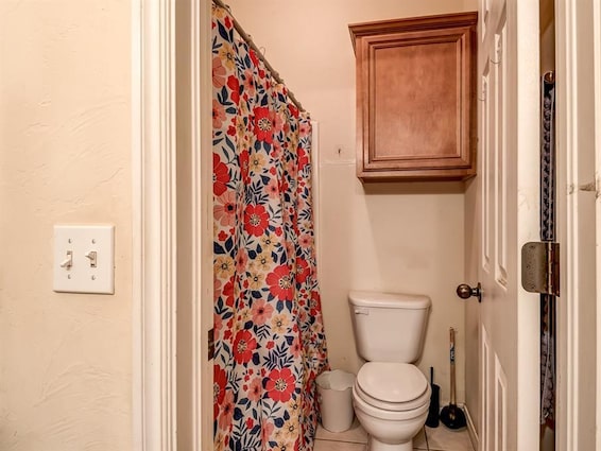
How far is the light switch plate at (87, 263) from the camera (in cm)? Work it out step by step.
Endpoints: (82, 224), (82, 293)
Physical span ≈ 11.3 cm
Span in pixels = 293 - 224 = 69 px
Focal length ≈ 330 px
Distance from the camera = focal length · physical span / span in pixels = 330 · 11.3 / 69 = 54.0 cm
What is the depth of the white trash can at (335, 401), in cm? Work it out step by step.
Endpoints: (335, 369), (335, 432)
Physical span ≈ 34.8 cm
Span in pixels = 432 - 369 = 63 px
Distance from the camera = focal length · physical span / span in pixels = 330 · 34.8 / 63 = 182.3 cm
